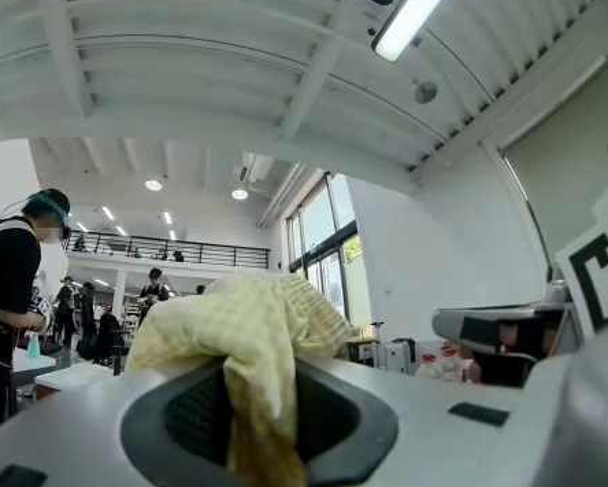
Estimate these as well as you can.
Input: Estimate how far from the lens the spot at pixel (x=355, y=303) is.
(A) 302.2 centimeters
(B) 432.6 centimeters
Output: B
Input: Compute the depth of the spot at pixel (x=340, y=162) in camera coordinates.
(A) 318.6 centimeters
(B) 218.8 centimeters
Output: B
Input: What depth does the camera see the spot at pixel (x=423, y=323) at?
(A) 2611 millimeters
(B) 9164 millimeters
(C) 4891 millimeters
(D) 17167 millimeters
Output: A
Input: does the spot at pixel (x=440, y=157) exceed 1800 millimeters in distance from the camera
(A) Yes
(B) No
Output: A
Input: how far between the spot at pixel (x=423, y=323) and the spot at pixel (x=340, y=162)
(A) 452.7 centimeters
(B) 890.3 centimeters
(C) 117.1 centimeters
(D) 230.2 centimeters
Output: D
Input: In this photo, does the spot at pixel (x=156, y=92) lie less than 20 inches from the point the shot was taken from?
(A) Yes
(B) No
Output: B
